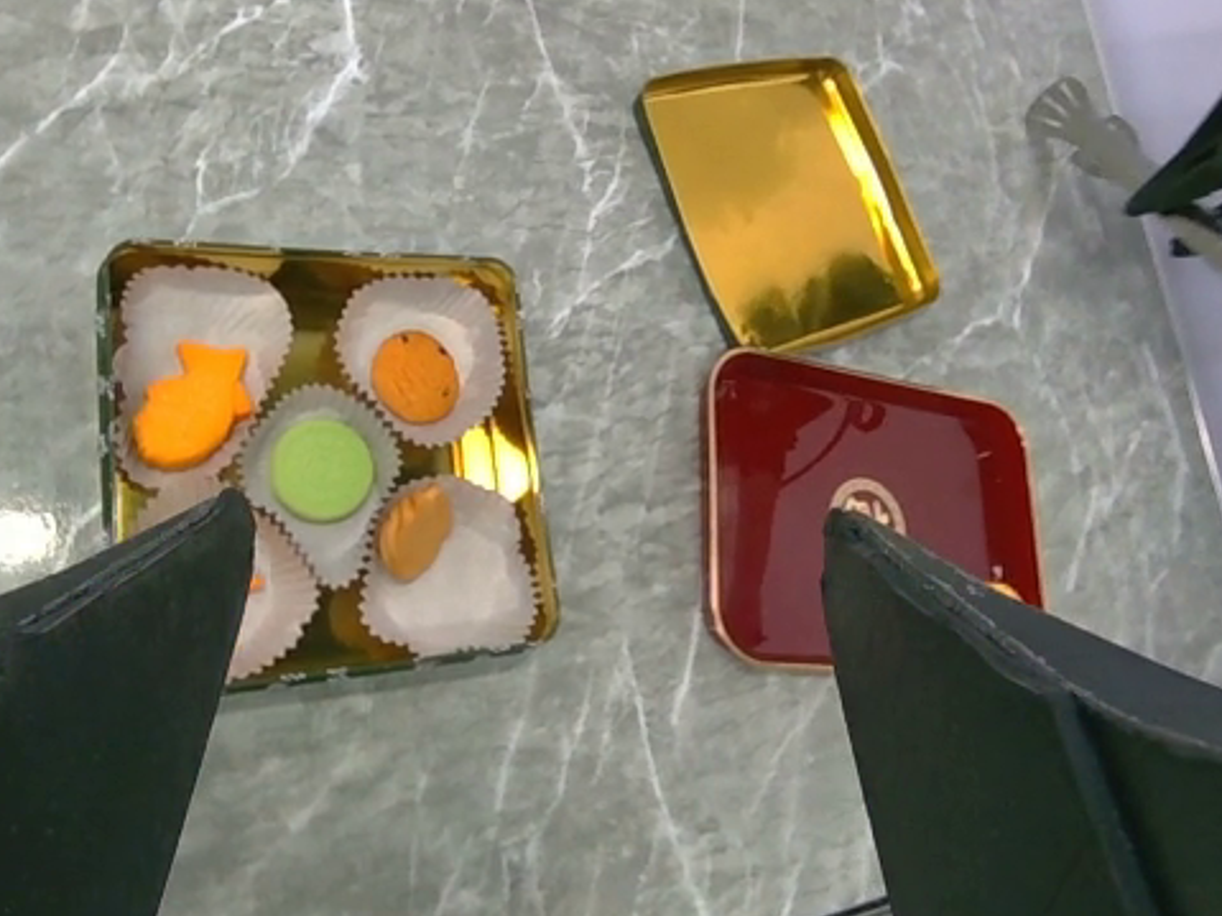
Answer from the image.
**Which side of centre, left or right, is the only one the orange swirl cookie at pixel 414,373 is present in?**
left

**If I'm setting the orange swirl cookie down, will it need more room than the gold tin at pixel 771,159?**
no

**If a slot were just wide enough for the gold tin at pixel 771,159 to pass through, could the orange swirl cookie pass through it too?**
yes

